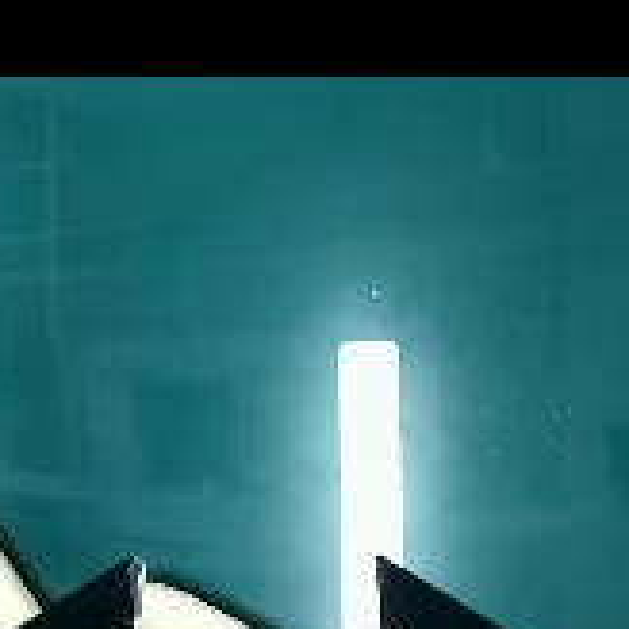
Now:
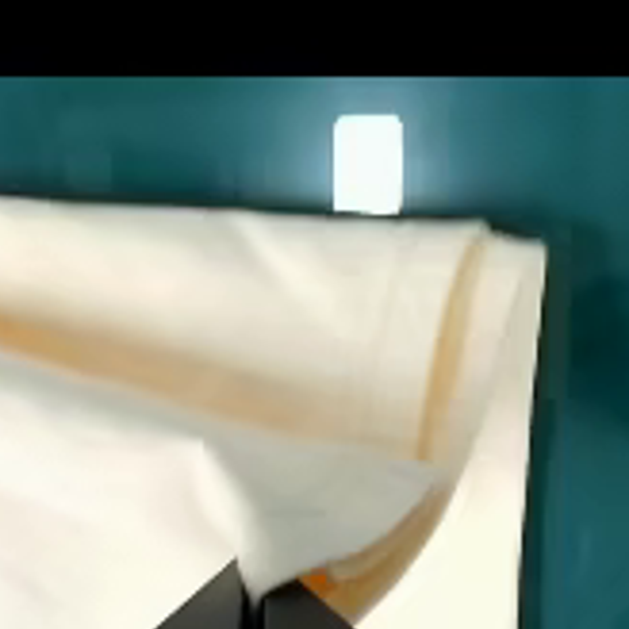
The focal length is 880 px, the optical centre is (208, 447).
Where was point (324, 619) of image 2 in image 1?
on the gripper
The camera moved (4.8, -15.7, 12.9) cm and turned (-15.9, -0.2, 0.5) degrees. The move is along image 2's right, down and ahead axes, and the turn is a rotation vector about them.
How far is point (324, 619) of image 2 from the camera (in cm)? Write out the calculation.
In image 1: it moves with the camera, so can't triangulate
Depth ≈ 13.4 cm
